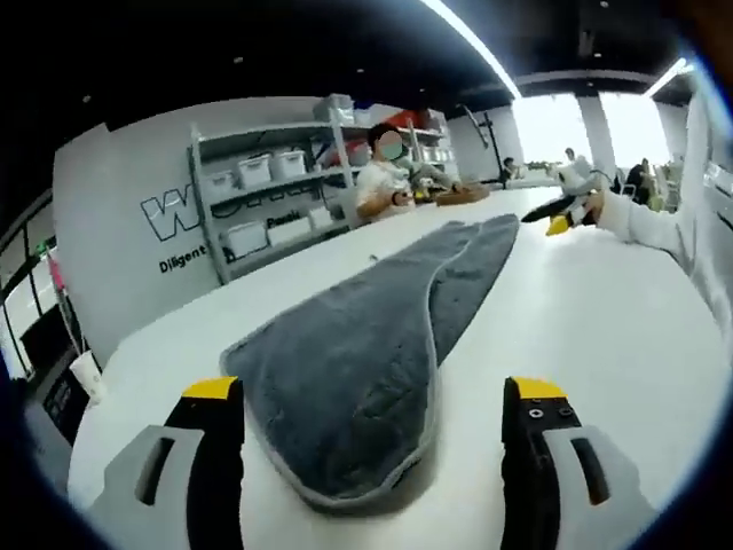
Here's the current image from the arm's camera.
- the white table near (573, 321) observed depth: 174 mm
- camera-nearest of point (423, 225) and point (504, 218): point (504, 218)
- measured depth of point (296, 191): 2751 mm
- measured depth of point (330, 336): 265 mm
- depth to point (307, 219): 2510 mm
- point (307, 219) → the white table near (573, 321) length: 2578 mm
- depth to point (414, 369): 181 mm
